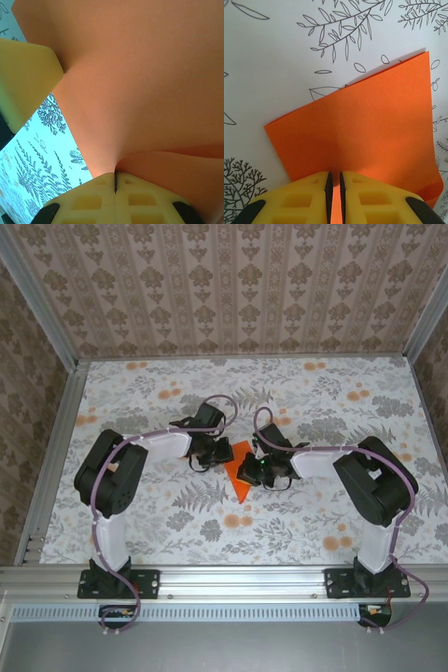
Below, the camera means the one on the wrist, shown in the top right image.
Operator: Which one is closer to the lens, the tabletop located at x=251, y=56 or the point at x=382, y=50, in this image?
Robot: The tabletop located at x=251, y=56 is closer.
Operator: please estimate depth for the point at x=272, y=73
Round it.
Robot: That's 7cm.
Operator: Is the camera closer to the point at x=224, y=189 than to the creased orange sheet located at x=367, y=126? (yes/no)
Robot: yes
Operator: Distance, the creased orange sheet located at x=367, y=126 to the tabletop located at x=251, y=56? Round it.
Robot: I get 6cm.
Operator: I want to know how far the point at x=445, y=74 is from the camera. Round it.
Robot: Approximately 12cm.
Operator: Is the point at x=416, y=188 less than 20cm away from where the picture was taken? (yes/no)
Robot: yes
